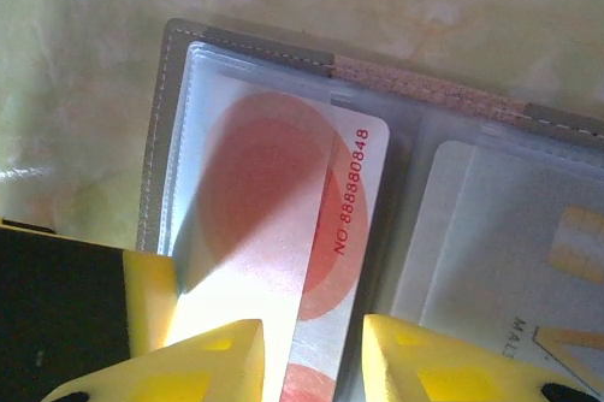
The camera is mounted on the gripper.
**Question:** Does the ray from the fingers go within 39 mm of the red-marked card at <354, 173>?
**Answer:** Yep

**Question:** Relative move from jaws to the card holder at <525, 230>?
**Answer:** You'd move 37 mm right, 26 mm up and 1 mm back.

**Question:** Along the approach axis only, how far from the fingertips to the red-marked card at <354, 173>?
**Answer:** The red-marked card at <354, 173> is 20 mm ahead.

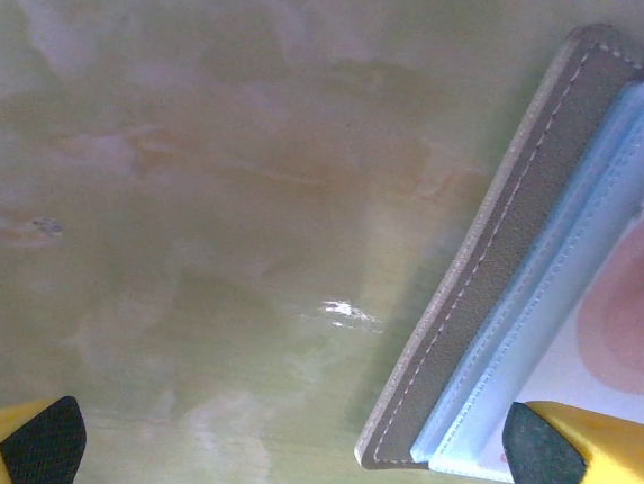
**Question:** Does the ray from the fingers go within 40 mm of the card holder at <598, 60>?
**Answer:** Nope

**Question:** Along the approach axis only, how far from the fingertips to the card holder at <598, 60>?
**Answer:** The card holder at <598, 60> is 19 mm ahead.

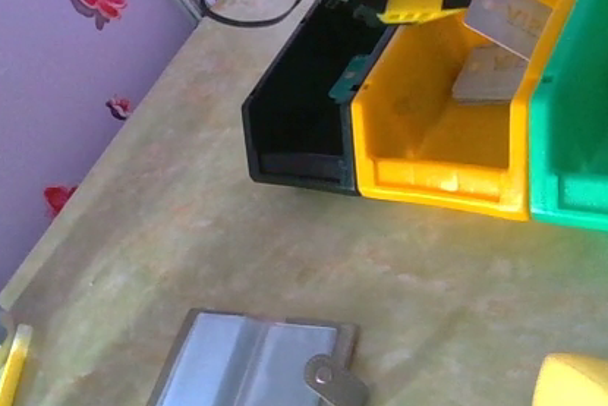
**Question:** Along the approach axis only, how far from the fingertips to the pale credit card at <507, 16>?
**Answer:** The pale credit card at <507, 16> is 322 mm ahead.

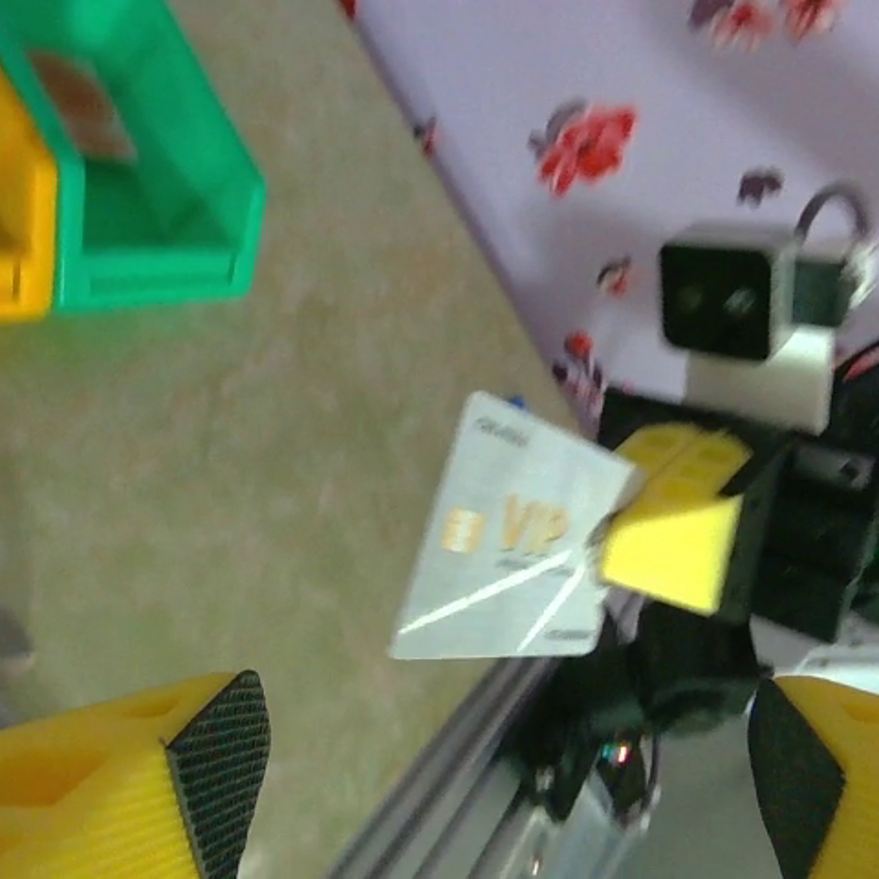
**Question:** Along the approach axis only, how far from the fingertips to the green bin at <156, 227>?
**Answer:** The green bin at <156, 227> is 366 mm ahead.

